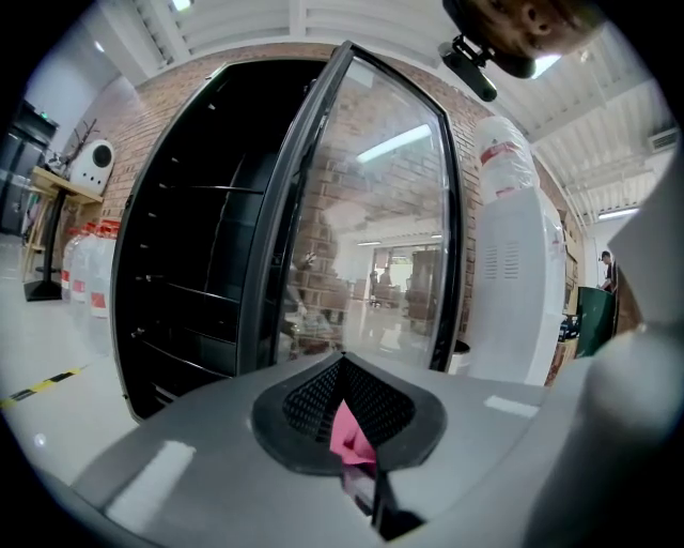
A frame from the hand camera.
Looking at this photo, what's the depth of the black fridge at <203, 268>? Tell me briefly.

The black fridge at <203, 268> is at a depth of 0.449 meters.

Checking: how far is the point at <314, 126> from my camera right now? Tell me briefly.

The camera sees the point at <314, 126> at a depth of 0.161 meters.

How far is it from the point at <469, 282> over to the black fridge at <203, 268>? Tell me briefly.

The distance separating the point at <469, 282> and the black fridge at <203, 268> is roughly 1.131 meters.

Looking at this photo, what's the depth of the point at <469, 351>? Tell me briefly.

The camera sees the point at <469, 351> at a depth of 0.393 meters.

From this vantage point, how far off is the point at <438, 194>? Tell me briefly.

The depth of the point at <438, 194> is 0.313 meters.

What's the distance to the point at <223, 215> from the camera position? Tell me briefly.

The depth of the point at <223, 215> is 0.473 meters.

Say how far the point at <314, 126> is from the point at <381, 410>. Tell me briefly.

Taking depth into account, the point at <314, 126> and the point at <381, 410> are 0.278 meters apart.

